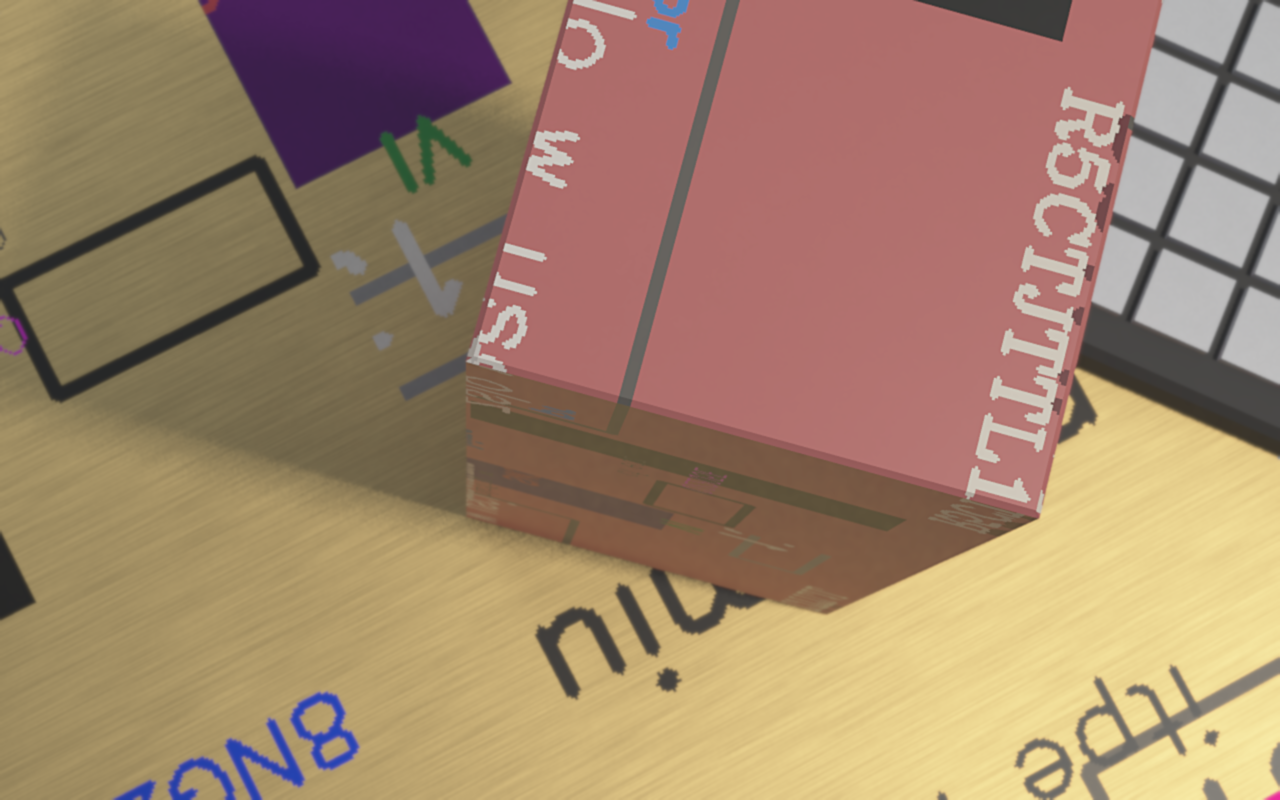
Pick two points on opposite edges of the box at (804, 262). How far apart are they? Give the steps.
True size ≈ 7.5 cm
Endpoints: (514, 193), (1084, 329)
Size in the image = √((1084 − 514)² + (329 − 193)²) = 586 px
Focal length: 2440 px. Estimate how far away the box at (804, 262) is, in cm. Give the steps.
Depth = focal length × true size ÷ size in the image = 2440 × 7.5 ÷ 586 = 31.2 cm
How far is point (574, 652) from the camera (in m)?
0.488
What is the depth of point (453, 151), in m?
0.502
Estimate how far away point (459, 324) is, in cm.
49.6
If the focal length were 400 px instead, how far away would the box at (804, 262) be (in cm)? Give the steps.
Depth = focal length × true size ÷ size in the image = 400 × 7.5 ÷ 586 = 5.1 cm
